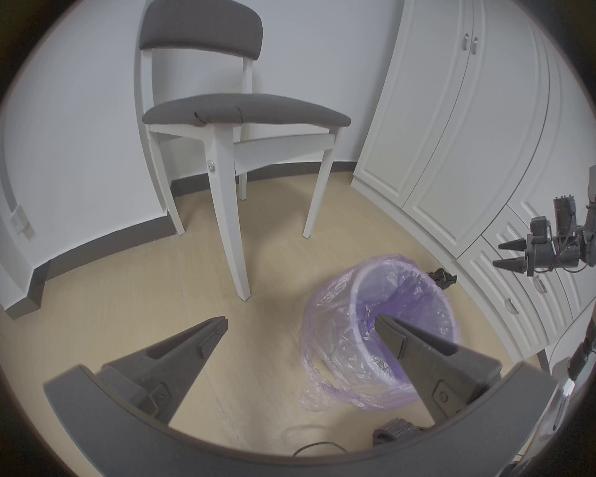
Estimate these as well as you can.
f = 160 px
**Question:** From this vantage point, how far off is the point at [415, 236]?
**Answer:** 771 mm

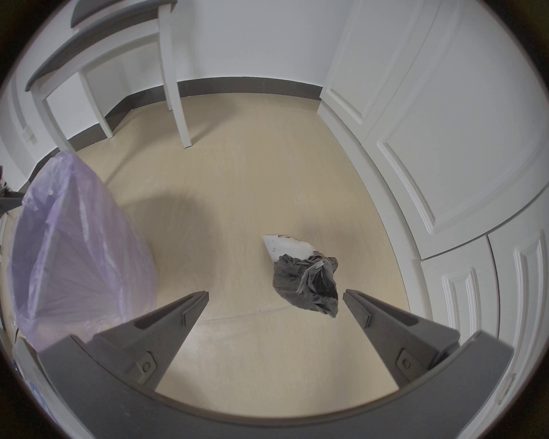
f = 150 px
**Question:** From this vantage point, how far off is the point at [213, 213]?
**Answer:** 334 mm

